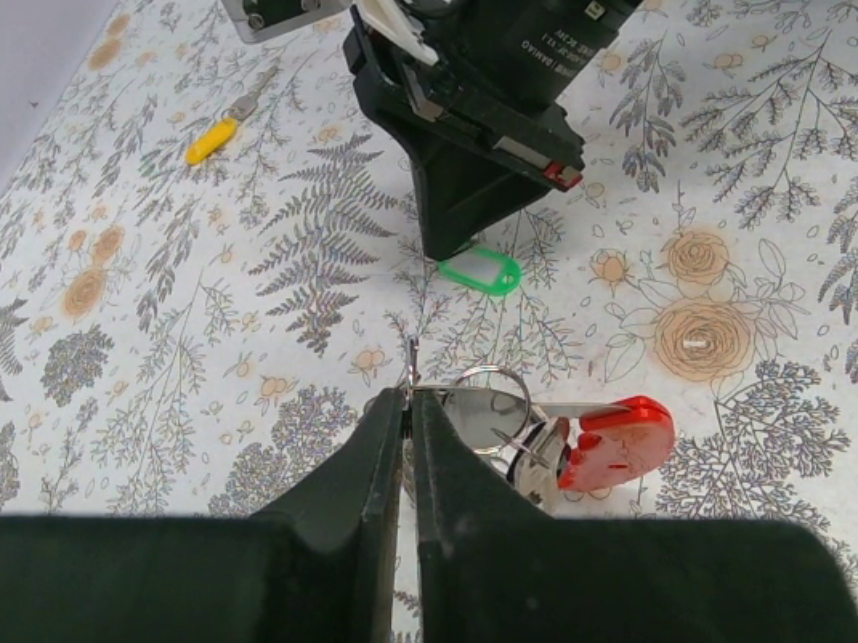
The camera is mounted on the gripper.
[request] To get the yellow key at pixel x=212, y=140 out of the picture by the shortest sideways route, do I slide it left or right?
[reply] left
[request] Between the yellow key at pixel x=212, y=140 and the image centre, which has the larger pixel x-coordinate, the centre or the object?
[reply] the centre
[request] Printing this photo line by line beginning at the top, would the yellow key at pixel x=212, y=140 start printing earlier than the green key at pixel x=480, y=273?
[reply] yes
